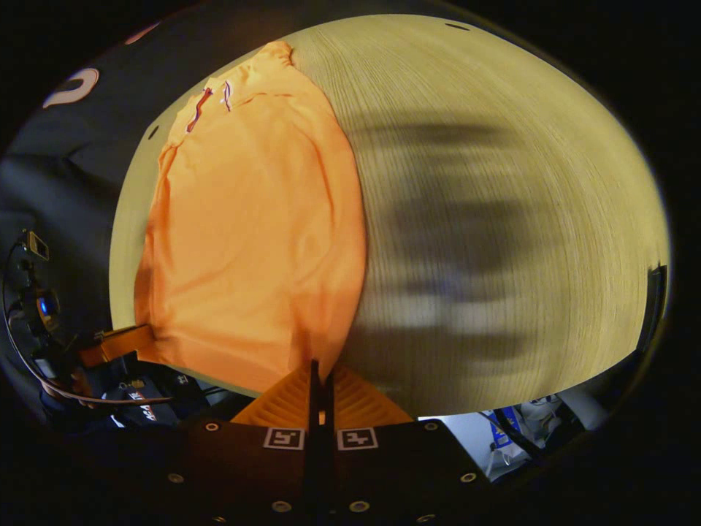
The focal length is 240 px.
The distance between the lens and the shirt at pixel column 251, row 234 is 16.9 centimeters.
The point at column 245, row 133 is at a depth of 19.0 centimeters.
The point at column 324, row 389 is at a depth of 11.2 centimeters.
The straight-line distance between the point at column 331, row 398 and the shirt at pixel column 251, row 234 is 14.2 centimeters.
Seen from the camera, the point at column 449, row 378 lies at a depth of 11.9 centimeters.
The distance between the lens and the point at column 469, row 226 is 12.7 centimeters.
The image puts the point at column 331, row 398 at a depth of 9.9 centimeters.
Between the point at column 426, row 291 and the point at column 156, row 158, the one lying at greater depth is the point at column 156, row 158.
